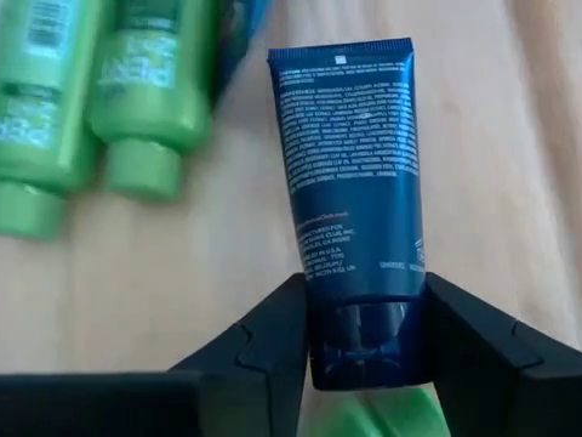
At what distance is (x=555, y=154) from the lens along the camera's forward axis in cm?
13.4

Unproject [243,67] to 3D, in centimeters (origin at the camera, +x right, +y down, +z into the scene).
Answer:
(-1.8, -5.8, 15.4)

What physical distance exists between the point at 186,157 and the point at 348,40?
0.077 meters

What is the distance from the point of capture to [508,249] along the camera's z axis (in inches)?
5.11

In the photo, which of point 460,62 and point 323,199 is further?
point 460,62

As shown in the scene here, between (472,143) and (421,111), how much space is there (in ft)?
0.073

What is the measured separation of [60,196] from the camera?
5.57 inches

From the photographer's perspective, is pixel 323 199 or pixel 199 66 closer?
pixel 323 199

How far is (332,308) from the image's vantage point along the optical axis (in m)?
0.086

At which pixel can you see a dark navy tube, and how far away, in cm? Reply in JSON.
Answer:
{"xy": [348, 193], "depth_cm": 9.2}

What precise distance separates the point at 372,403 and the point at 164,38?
0.448ft

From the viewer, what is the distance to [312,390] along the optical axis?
0.129 metres

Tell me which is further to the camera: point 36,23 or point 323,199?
point 36,23

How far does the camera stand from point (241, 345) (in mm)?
66

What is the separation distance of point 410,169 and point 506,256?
0.062m

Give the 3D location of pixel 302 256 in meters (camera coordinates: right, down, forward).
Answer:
(0.003, 0.009, 0.094)

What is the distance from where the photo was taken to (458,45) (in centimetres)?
14.6

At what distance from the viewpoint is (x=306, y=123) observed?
0.329 ft
